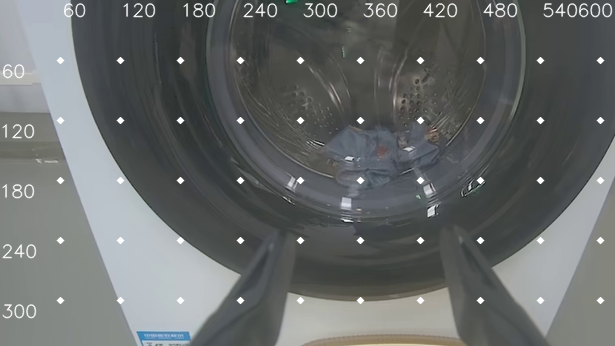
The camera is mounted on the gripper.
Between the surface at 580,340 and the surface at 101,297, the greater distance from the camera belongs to the surface at 101,297.
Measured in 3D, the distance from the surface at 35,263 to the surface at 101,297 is 213 mm.
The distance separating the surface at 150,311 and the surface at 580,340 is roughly 723 mm.
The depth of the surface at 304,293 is 441 mm.
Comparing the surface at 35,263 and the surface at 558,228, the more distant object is the surface at 35,263.
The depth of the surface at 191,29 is 359 mm.
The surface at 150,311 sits 512 mm from the camera.
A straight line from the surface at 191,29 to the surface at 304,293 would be 294 mm long.
